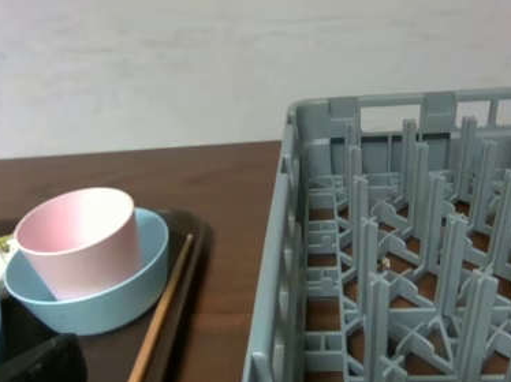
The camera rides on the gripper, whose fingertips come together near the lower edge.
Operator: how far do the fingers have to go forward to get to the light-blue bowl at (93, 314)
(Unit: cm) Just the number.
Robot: 16.7
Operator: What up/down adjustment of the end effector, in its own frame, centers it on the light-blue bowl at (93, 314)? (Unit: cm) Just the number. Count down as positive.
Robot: 11.6
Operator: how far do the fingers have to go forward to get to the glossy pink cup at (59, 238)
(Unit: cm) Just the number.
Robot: 20.4
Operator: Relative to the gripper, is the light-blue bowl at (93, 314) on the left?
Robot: yes
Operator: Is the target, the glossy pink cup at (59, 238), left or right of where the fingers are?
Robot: left
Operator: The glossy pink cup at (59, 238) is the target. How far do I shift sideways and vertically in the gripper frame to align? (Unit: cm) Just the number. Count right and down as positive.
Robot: [-16.9, 7.9]
